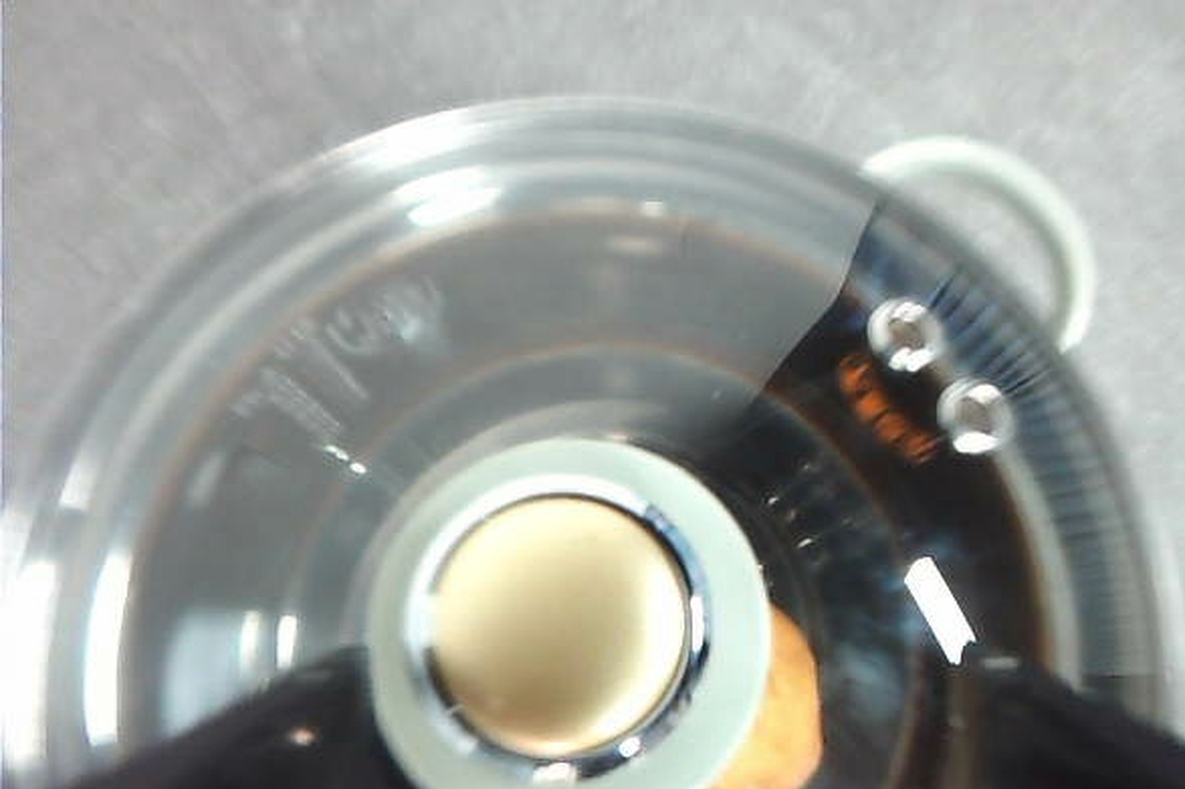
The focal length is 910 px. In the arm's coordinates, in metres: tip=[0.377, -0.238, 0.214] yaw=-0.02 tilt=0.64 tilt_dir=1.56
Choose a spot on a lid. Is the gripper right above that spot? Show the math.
Lid: at (612, 418)
Where the gripper would land: (661, 674)
Error right in the image ~ -0.016 m
Error up in the image ~ 0.088 m
Image right, in the arm's axes = (cos(yaw), sin(yaw)) = (cos(-0.02), sin(-0.02)) = (1.000, -0.020)
Image up, in the arm's axes = (-sin(yaw), cos(yaw)) = (0.020, 1.000)
Move = error right * image right + error up * image up = -0.016 * (1.000, -0.020) + 0.088 * (0.020, 1.000) = (-0.014, 0.088) m
Goal = tip + move = (0.377, -0.238) + (-0.014, 0.088) = (0.363, -0.150) m
Length of the move = sqrt((-0.014)**2 + 0.088**2) = 0.089 m
Lined up (within 0.02 m)? 0.089 >= 0.02, so no
